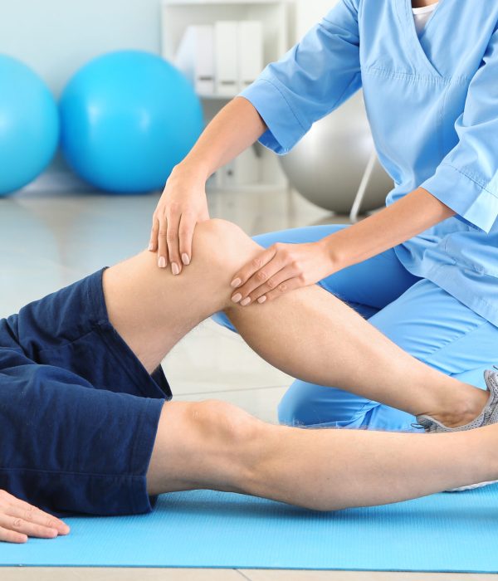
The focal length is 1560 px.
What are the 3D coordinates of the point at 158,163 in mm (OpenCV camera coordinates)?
(-445, -620, 7621)

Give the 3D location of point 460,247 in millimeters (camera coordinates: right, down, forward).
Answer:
(320, -65, 2362)

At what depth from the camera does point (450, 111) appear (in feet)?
7.66

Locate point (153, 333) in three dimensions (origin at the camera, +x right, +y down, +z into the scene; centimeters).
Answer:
(-13, 6, 205)

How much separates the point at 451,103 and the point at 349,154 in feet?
12.6

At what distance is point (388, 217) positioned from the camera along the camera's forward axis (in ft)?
7.01

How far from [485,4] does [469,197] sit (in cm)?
32

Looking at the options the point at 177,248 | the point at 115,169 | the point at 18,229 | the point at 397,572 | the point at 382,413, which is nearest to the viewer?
the point at 397,572

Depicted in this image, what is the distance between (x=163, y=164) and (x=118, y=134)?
316 millimetres

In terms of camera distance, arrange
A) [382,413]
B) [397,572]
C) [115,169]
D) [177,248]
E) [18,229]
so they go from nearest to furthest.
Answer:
[397,572]
[177,248]
[382,413]
[18,229]
[115,169]

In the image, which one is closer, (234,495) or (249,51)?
(234,495)

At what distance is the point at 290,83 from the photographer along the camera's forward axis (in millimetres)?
2654

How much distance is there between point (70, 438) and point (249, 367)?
4.87ft

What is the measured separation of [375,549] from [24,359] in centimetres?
50

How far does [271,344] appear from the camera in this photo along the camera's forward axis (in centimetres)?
202

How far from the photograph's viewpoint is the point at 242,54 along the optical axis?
8.02m

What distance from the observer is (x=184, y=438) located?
1786mm

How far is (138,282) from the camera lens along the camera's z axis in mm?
2023

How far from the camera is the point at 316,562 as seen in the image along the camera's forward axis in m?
1.66

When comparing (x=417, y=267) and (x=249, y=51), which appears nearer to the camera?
(x=417, y=267)

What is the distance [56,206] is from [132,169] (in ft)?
1.54

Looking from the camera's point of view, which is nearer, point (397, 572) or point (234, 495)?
point (397, 572)

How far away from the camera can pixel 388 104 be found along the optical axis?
2.49 metres
